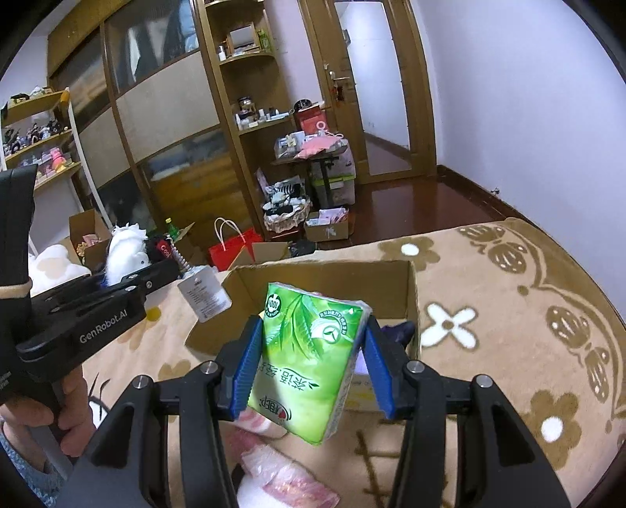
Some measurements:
### How far away from the viewer does the surface at (361, 157) sit?
A: 179.7 centimetres
B: 98.8 centimetres
A

### How far away from the viewer does the surface at (151, 246) sit?
A: 8.3 centimetres
B: 4.4 centimetres
C: 29.8 centimetres
D: 15.7 centimetres
D

### How far away from the viewer does the surface at (482, 240) sit?
A: 40.1 centimetres
B: 69.7 centimetres
C: 121.4 centimetres
A

### How far away from the viewer does the surface at (310, 270) sit?
A: 30.3 centimetres
B: 17.8 centimetres
A

